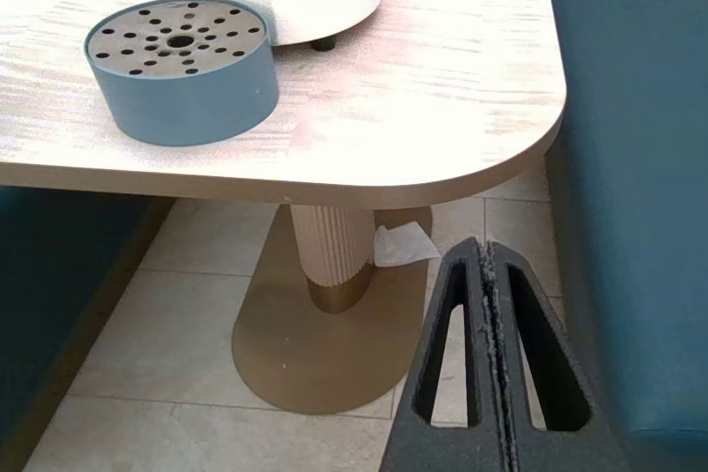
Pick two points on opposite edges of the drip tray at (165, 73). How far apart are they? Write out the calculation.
Real span ≈ 11.1 cm
Opposite edges: (98, 82), (272, 60)
Apparent span = sqrt((272 - 98)^2 + (82 - 60)^2) = 175 px
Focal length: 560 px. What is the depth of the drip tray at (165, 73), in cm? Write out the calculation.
Distance from the camera = focal length * real span / apparent span = 560 * 11.1 / 175 = 35.5 cm
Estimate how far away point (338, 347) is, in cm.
113.8
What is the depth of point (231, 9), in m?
0.409
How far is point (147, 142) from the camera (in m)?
0.369
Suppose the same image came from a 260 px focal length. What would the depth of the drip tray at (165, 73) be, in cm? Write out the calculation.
Distance from the camera = focal length * real span / apparent span = 260 * 11.1 / 175 = 16.5 cm
